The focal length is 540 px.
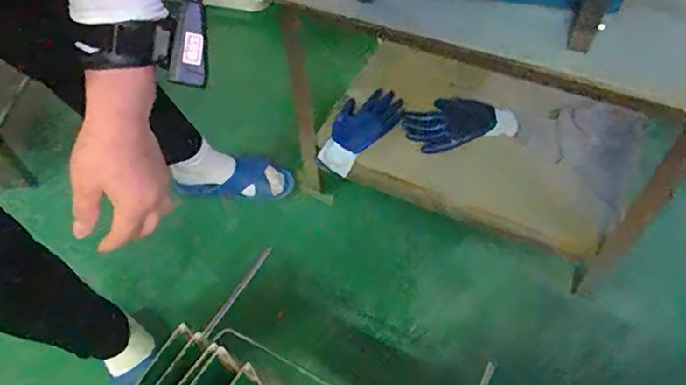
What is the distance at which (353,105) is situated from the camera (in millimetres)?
1135

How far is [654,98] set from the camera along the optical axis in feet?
2.053

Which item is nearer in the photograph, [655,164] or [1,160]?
[655,164]

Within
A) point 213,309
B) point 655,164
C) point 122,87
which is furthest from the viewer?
point 213,309

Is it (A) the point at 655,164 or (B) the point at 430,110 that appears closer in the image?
(A) the point at 655,164

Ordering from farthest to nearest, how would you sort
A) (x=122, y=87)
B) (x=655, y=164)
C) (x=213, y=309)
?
(x=213, y=309) > (x=655, y=164) > (x=122, y=87)

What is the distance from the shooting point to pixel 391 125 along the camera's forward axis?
1109 millimetres

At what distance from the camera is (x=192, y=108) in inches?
46.97

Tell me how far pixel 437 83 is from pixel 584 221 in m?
0.401

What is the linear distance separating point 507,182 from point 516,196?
32 mm

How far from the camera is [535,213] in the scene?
1003mm

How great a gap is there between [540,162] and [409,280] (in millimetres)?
342

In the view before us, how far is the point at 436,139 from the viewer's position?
3.520ft

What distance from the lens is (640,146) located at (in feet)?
3.236

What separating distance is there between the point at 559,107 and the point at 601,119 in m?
0.081

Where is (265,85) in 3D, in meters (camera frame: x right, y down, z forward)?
(-0.172, -0.237, 1.199)

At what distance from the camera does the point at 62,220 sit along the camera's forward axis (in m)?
1.167

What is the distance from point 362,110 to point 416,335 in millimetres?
463

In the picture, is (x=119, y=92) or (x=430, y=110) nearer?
(x=119, y=92)

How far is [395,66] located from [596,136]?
0.424m

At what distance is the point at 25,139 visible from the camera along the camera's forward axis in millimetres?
1158

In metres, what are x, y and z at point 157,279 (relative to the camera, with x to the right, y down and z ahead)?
(-0.383, 0.180, 1.116)

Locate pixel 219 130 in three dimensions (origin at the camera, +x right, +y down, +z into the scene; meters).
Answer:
(-0.274, -0.137, 1.199)
